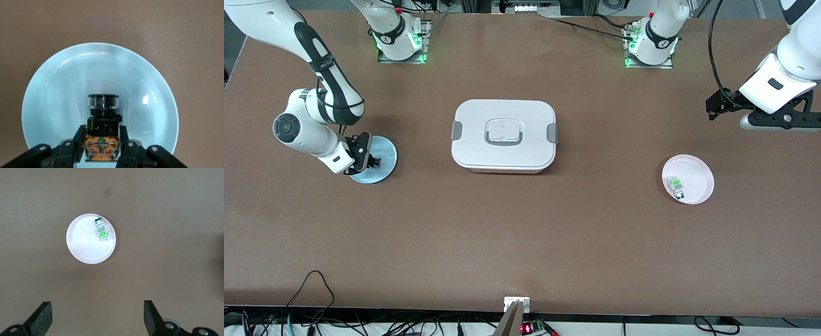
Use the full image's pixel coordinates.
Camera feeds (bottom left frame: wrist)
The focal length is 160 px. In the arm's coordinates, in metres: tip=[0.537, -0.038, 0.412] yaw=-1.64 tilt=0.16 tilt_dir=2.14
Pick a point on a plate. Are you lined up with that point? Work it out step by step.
Plate: at (84, 245)
Going straight down, the gripper lands at: (121, 240)
Error right in the image ~ -0.138 m
Error up in the image ~ -0.019 m
Image right, in the arm's axes = (cos(yaw), sin(yaw)) = (cos(-1.64), sin(-1.64)) = (-0.069, -0.998)
Image up, in the arm's axes = (-sin(yaw), cos(yaw)) = (0.998, -0.069)
Move = error right * image right + error up * image up = -0.138 * (-0.069, -0.998) + (-0.019) * (0.998, -0.069) = (-0.009, 0.139) m
Target = tip + move = (0.537, -0.038) + (-0.009, 0.139) = (0.528, 0.101) m
Distance to move = sqrt((-0.009)**2 + 0.139**2) = 0.139 m
Lined up (within 0.02 m)? 0.139 >= 0.02, so no
